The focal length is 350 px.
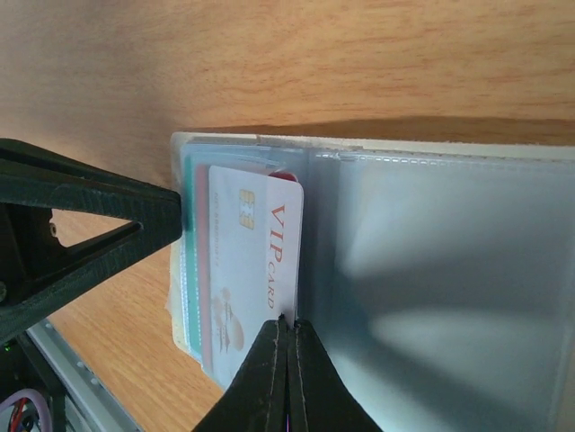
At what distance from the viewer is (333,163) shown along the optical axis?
104 mm

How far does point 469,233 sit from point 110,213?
11.6 centimetres

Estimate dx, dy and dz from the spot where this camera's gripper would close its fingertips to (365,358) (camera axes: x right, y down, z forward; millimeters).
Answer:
(23, 10, 10)

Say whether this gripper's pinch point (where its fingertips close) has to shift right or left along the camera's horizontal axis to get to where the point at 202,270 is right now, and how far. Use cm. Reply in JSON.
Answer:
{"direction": "left", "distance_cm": 3.2}

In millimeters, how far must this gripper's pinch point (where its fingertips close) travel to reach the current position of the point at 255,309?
18

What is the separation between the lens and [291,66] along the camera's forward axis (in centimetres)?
11.4

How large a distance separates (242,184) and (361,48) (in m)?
0.05

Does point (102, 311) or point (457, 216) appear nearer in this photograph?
point (457, 216)

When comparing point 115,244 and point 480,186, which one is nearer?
point 480,186

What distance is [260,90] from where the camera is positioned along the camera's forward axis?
0.12 m

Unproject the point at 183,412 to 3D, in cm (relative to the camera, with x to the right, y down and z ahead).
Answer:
(-5.3, 10.4, 18.4)

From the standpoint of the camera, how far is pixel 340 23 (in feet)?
0.33

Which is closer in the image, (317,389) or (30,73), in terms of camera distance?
(317,389)

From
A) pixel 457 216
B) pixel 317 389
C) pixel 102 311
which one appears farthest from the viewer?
pixel 102 311

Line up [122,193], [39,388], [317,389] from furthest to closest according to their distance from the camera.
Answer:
[39,388]
[122,193]
[317,389]

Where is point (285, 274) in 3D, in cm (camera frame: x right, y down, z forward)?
(0.0, 1.7, 9.7)

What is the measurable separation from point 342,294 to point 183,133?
0.324ft

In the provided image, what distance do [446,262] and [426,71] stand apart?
47mm

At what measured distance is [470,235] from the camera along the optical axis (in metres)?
0.08

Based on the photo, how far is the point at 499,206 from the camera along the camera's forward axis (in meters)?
0.08

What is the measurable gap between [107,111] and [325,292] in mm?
168

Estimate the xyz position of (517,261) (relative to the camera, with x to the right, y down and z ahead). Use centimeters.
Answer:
(5.0, 1.0, 7.5)

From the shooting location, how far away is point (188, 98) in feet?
0.50

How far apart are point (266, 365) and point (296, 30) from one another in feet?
0.32

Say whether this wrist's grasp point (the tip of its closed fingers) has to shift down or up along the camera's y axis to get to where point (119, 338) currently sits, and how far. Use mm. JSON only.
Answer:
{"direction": "down", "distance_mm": 47}

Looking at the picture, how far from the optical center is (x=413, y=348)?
0.09 m

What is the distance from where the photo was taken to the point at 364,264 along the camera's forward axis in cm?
10.0
